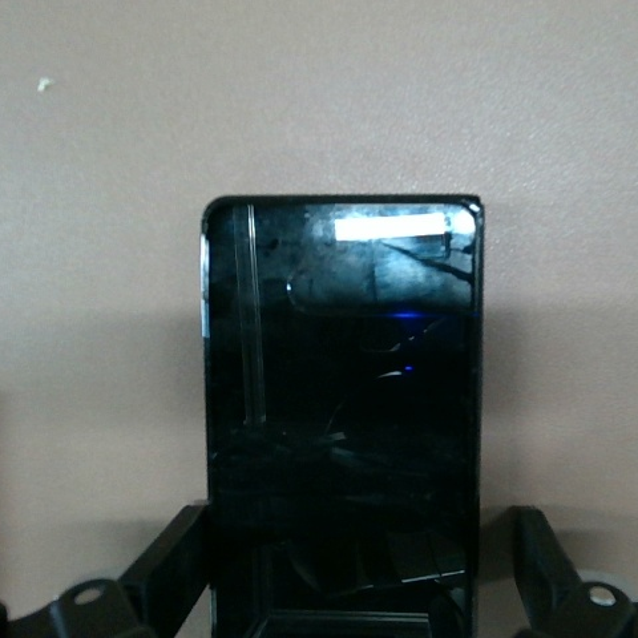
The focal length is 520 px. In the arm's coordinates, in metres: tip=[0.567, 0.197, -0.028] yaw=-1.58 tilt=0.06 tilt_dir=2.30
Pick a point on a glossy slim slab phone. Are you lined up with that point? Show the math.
Glossy slim slab phone: at (342, 309)
Where the gripper would land: (365, 519)
Error right in the picture ≈ -0.001 m
Error up in the picture ≈ 0.070 m
Picture right, in the arm's axes = (cos(yaw), sin(yaw)) = (cos(-1.58), sin(-1.58)) = (-0.009, -1.000)
Picture up, in the arm's axes = (-sin(yaw), cos(yaw)) = (1.000, -0.009)
Move = error right * picture right + error up * picture up = -0.001 * (-0.009, -1.000) + 0.070 * (1.000, -0.009) = (0.070, 0.000) m
New position = tip + move = (0.567, 0.197) + (0.070, 0.000) = (0.637, 0.197) m
Length of the move = sqrt(0.070^2 + 0.000^2) = 0.070 m
Lined up (within 0.02 m)? 0.070 >= 0.02, so no
